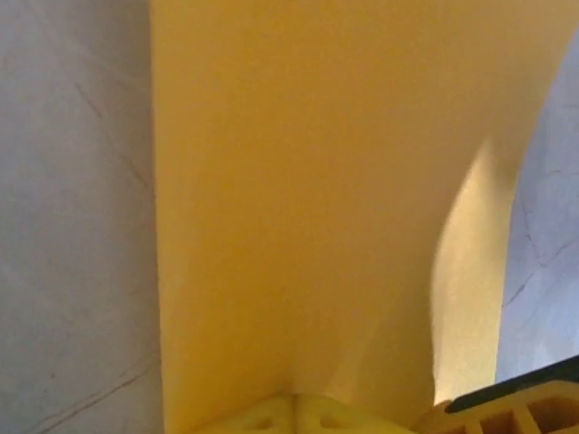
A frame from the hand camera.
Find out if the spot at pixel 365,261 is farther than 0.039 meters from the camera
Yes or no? Yes
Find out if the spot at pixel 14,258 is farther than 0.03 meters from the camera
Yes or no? Yes
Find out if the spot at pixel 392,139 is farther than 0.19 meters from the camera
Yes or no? No
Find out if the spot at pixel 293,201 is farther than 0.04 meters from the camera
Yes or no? Yes
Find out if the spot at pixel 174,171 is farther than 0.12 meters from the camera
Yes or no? No
